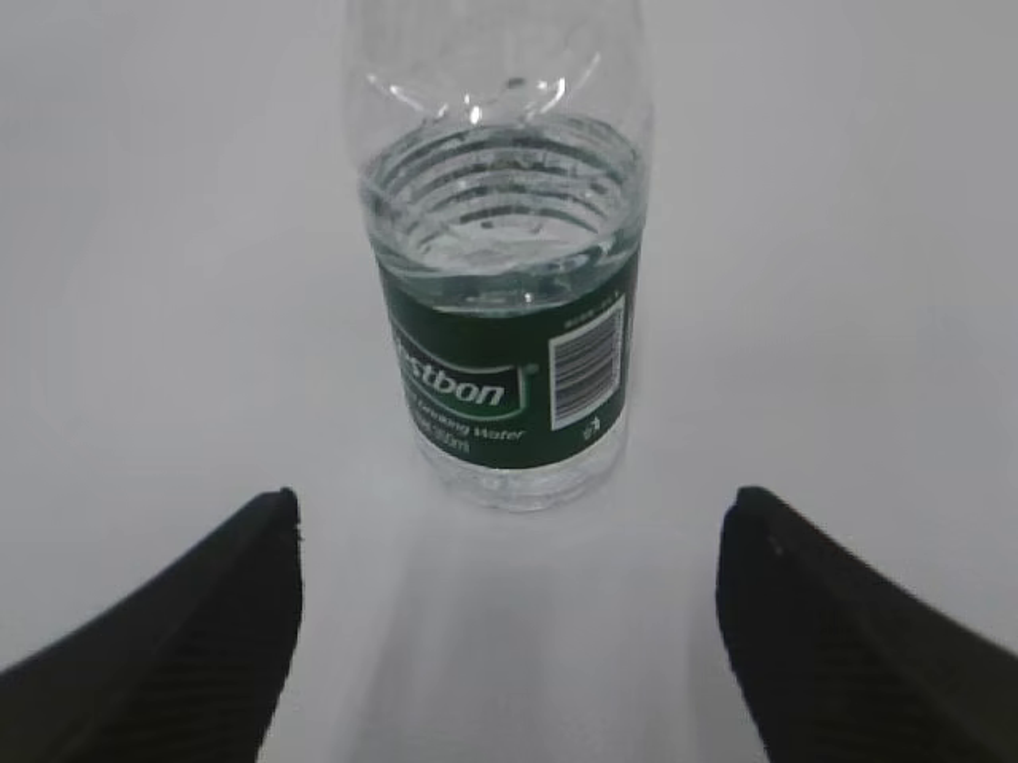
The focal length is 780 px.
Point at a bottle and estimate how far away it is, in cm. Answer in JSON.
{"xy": [503, 269], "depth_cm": 14.5}
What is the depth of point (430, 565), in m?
0.20
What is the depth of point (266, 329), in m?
0.27
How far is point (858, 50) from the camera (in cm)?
37.4
